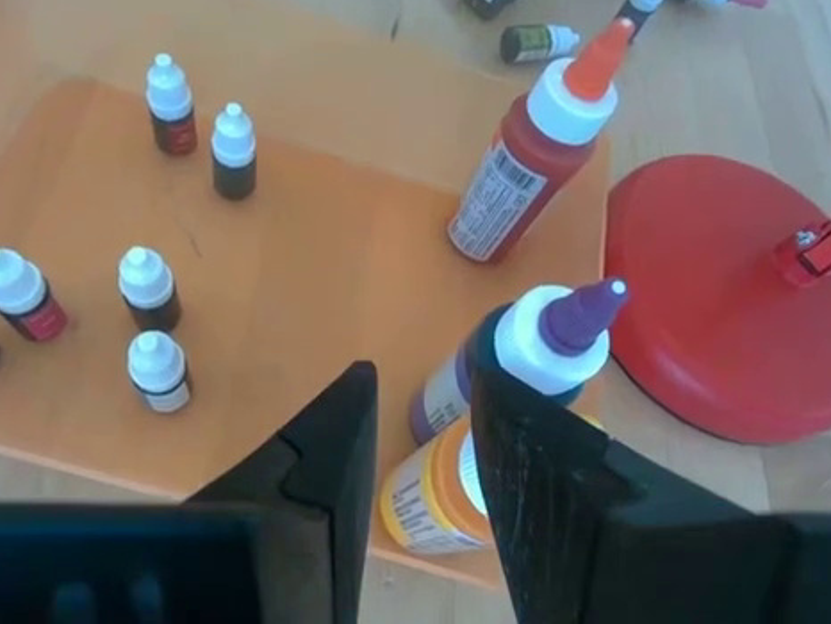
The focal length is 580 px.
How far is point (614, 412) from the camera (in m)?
0.25
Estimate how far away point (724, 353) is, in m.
0.24
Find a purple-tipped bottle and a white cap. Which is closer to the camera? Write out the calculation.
Purple-tipped bottle: at (546, 330), depth ≈ 14.3 cm
White cap: at (166, 86), depth ≈ 22.7 cm
Depths: 14.3 < 22.7
Answer: purple-tipped bottle
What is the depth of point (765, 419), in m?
0.24
